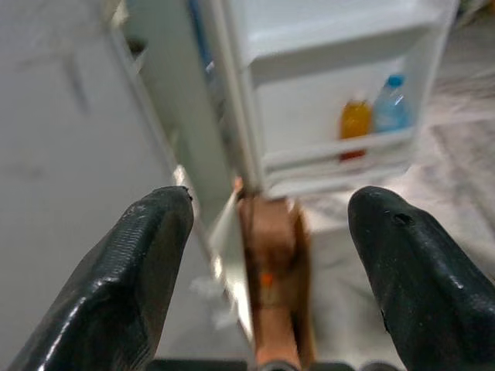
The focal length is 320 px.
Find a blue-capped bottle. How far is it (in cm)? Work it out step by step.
Position in the image: (390, 111)
Endpoints: (386, 82), (392, 131)
Size in pixels = √((392 - 386)² + (131 - 82)²) = 49 px
True size ≈ 9.5 cm
Distance = focal length × true size / size in pixels = 320 × 9.5 / 49 = 62.0 cm
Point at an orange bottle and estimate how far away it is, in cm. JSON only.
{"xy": [356, 119], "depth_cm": 61.2}
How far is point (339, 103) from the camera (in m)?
0.61
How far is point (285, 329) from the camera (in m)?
0.76
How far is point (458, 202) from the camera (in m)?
1.01
